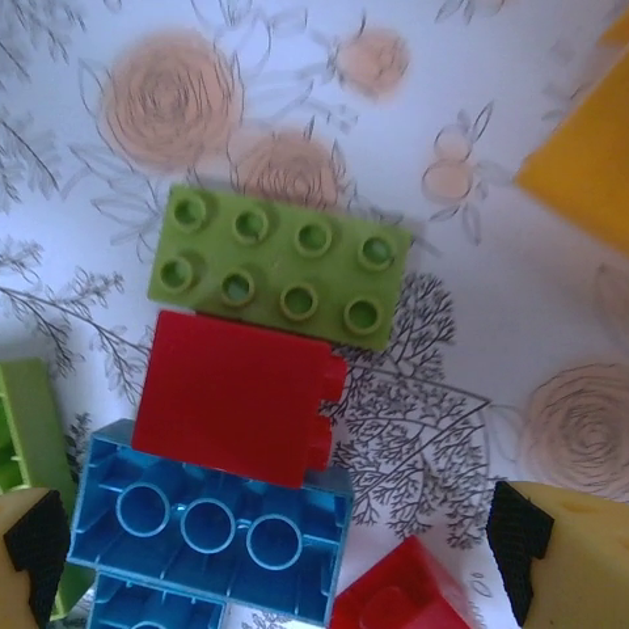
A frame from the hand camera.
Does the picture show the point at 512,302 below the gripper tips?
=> Nope.
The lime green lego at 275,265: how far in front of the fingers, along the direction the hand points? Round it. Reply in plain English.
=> The lime green lego at 275,265 lies ahead of the gripper tips, along the gripper axis, by 5cm.
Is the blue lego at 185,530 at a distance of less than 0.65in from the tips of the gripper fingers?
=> Nope
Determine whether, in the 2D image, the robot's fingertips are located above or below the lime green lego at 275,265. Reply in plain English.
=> The robot's fingertips appear below the lime green lego at 275,265 in the 2D image.
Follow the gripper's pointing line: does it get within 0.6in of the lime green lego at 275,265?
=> Nope
